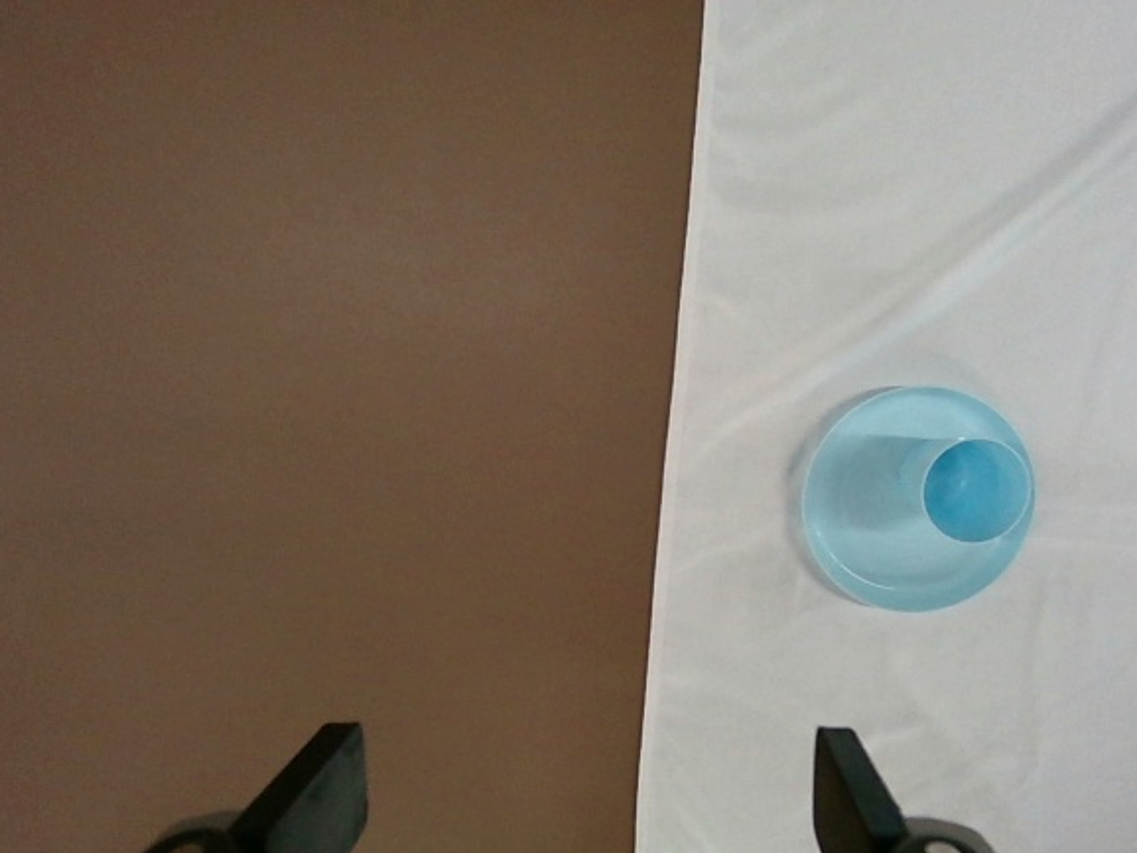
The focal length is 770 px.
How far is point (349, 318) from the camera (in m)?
0.616
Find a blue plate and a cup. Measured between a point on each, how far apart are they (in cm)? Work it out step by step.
Blue plate: pixel (858, 534), depth ≈ 62.6 cm
Cup: pixel (980, 489), depth ≈ 58.1 cm
Offset in the image plane ≈ 8.9 cm
Depth offset = 62.6 − 58.1 = 4.5 cm
Distance = √(offset in the image plane² + depth offset²) = √(8.9² + 4.5²) = 10.0 cm
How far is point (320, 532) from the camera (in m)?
0.647
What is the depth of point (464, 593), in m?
0.652
